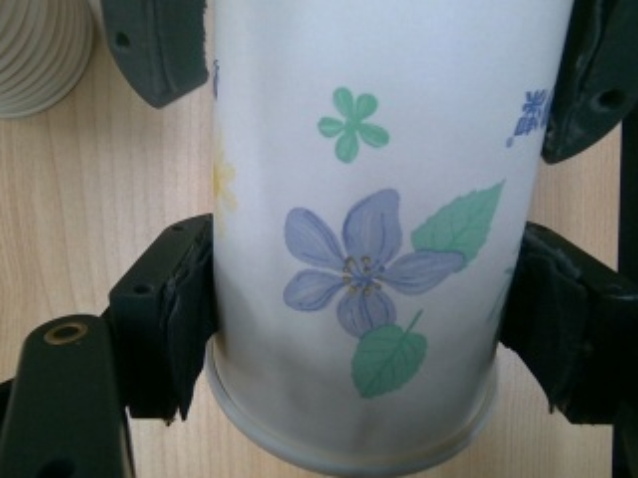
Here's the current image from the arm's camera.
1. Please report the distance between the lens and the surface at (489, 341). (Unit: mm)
82
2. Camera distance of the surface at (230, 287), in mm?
80
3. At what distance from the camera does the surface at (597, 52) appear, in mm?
67
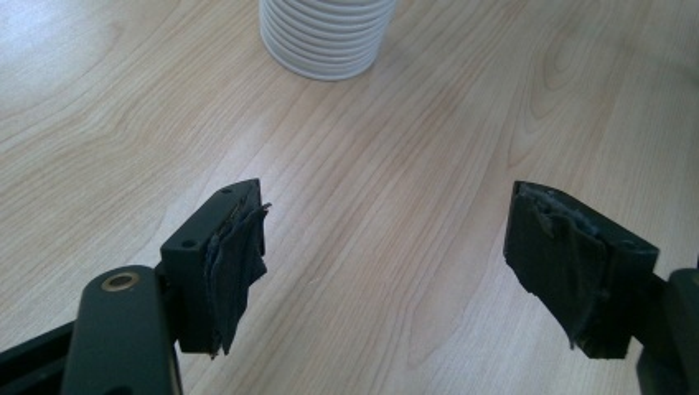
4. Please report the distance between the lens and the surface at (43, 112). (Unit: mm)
166
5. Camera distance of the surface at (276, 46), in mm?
195
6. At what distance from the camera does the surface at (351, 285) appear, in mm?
165
